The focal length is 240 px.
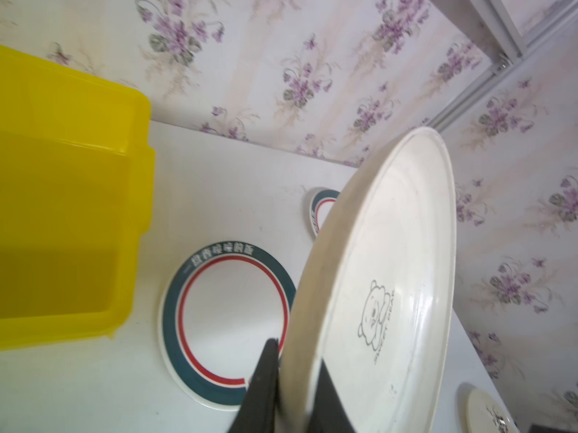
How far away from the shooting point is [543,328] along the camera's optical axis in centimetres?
53.2

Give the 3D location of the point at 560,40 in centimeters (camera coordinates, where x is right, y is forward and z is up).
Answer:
(58.2, 51.1, 35.3)

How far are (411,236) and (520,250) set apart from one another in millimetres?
604

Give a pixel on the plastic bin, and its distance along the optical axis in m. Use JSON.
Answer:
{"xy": [142, 179], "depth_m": 0.229}

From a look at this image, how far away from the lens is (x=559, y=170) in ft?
1.688

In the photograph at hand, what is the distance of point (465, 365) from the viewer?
507 millimetres

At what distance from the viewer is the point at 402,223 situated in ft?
0.517

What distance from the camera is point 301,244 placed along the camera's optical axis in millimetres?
432

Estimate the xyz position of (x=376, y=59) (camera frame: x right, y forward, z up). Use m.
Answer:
(0.181, 0.493, 0.302)

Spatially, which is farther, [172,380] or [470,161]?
[470,161]

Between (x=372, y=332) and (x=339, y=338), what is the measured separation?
0.040 meters

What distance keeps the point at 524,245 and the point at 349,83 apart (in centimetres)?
53.3

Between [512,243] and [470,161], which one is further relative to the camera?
[470,161]

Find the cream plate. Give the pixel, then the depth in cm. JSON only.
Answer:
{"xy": [381, 262], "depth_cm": 14.5}

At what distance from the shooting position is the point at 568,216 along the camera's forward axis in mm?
504

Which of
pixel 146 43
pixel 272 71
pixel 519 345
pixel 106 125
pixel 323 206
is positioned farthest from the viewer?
pixel 519 345

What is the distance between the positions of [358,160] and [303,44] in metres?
0.383

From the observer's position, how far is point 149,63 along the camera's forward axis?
367mm

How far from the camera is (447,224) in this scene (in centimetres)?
18.9
